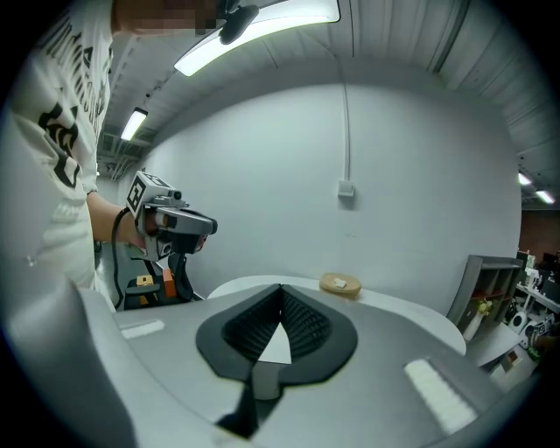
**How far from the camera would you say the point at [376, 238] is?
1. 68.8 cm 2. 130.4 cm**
1

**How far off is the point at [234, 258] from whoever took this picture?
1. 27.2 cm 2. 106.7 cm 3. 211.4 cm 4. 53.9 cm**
2

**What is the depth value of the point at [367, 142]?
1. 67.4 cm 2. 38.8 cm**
1

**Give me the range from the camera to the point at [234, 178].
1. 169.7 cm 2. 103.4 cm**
2

